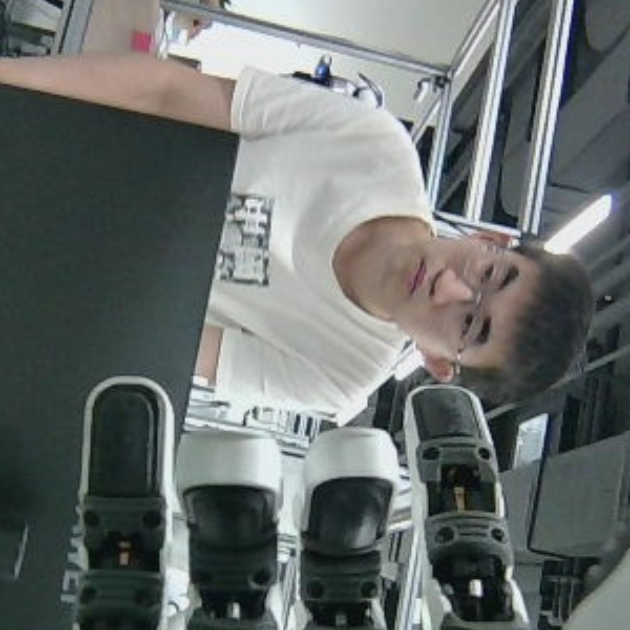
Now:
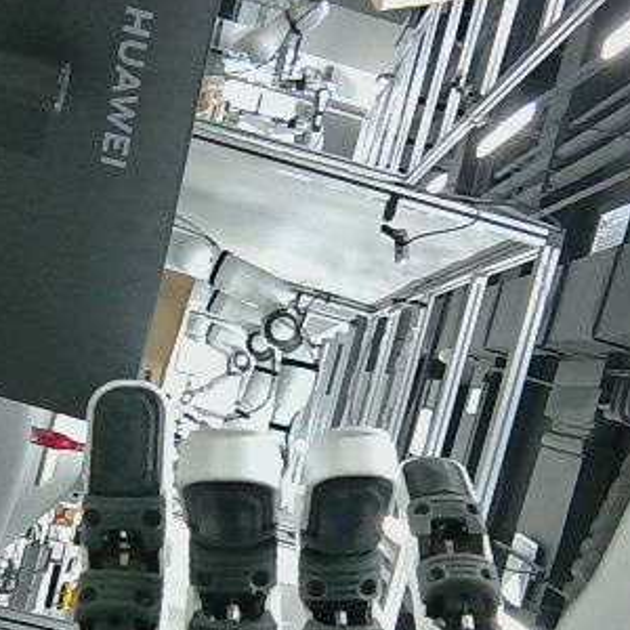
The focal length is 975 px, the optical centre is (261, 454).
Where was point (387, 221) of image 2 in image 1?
hidden
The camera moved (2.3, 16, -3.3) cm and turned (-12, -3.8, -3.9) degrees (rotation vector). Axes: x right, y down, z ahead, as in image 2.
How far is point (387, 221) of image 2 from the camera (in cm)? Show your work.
Match in image 1: hidden, so can't triangulate
Depth by eye ~ 226.7 cm
